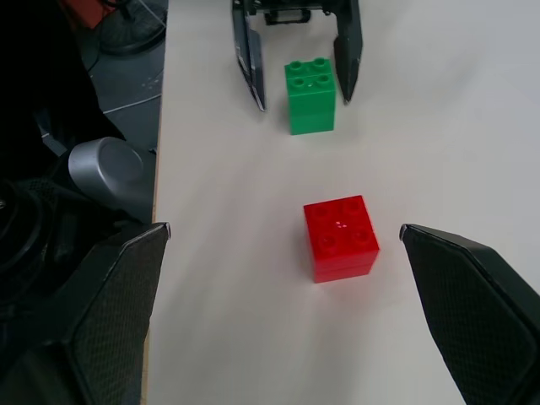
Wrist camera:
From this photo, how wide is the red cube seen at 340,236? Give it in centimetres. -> ~3.1 cm
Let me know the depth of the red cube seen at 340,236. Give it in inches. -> ~6.2 in
